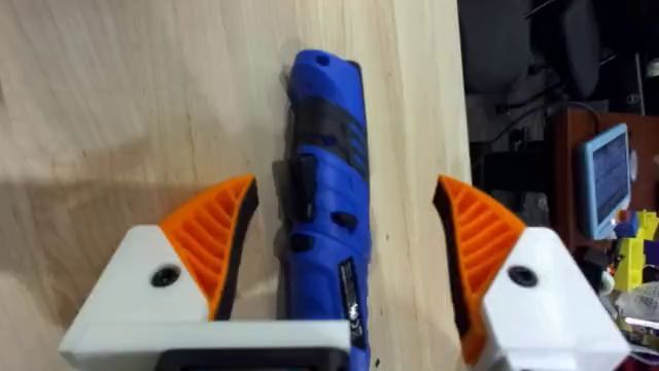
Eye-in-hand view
**Depth to point (494, 86), please. (Unit: centimeters) Tell me briefly.**
I'd estimate 119.1 cm.

**Is point (564, 342) nearer than 20 cm to the camera or not?**
Yes

**From where this photo was taken, how far away is point (71, 352), in centimeters? Tell me briefly.**
I'd say 11.2 cm.

**So how far away from us is point (319, 85) in this picture, in centimeters? Tell me briefly.**
The camera is 19.4 cm from point (319, 85).

**Report the depth difference of point (451, 86) with respect to point (399, 230). (Unit: centimeters) Tell me briefly.**
My estimate is 4.3 cm.

